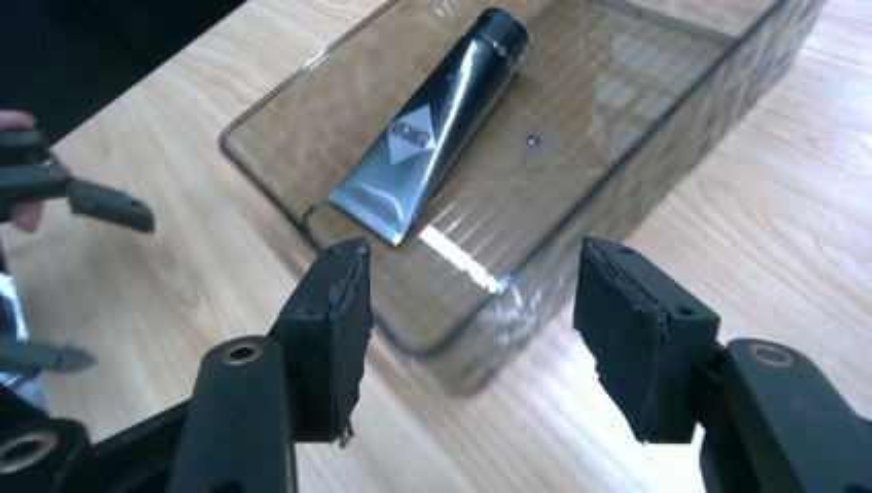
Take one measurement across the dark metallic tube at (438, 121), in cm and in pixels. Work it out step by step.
Physical span ≈ 4.0 cm
Edge pixels: (410, 101), (467, 141)
Apparent span = √((467 − 410)² + (141 − 101)²) = 70 px
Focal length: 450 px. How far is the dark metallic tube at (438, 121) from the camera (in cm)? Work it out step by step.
Depth = focal length × physical span / apparent span = 450 × 4.0 / 70 = 25.7 cm
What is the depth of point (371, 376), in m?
0.216
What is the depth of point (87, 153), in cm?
37.0
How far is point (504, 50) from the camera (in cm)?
25.4
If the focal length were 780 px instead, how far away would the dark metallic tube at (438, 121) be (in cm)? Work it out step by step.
Depth = focal length × physical span / apparent span = 780 × 4.0 / 70 = 44.6 cm
